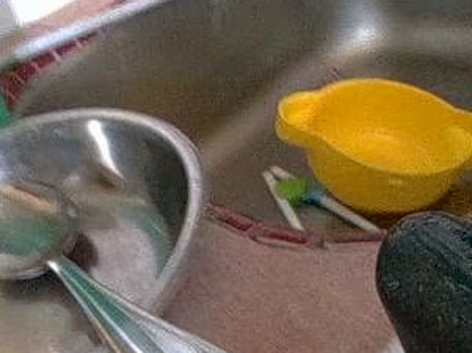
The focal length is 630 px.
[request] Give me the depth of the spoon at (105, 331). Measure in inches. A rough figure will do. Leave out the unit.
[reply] 6
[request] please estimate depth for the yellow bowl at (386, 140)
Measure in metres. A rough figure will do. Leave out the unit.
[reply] 0.43
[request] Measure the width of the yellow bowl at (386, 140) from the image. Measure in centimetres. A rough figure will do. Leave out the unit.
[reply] 13
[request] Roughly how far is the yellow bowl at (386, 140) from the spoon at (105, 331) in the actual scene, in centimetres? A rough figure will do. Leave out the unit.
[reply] 34
